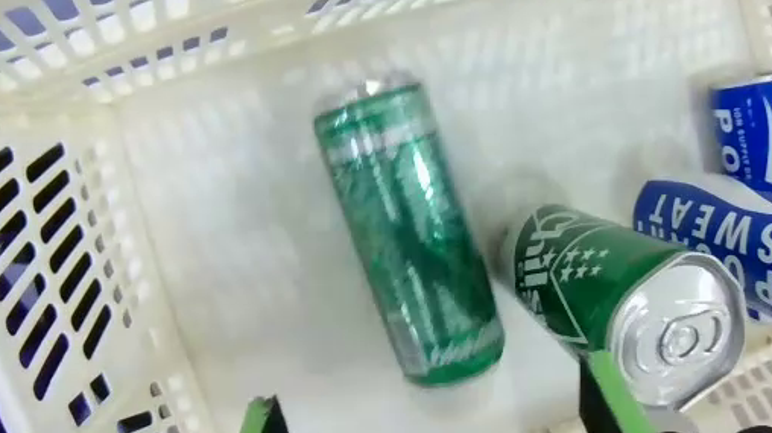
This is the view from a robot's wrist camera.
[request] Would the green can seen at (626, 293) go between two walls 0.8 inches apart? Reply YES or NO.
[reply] NO
